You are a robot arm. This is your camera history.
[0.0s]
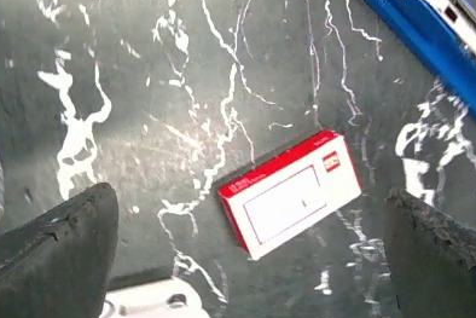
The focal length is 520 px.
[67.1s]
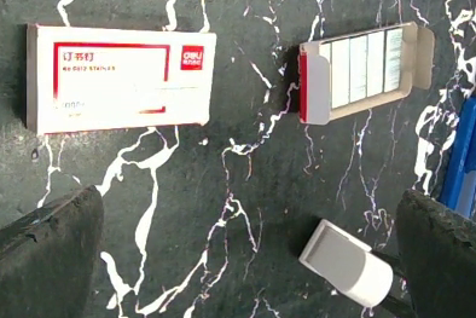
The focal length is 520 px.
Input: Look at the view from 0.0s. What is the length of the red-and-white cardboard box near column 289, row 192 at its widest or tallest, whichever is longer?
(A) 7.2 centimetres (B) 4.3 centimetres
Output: A
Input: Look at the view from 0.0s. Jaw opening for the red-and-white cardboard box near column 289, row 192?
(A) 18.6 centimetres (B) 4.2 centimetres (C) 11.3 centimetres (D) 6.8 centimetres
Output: B
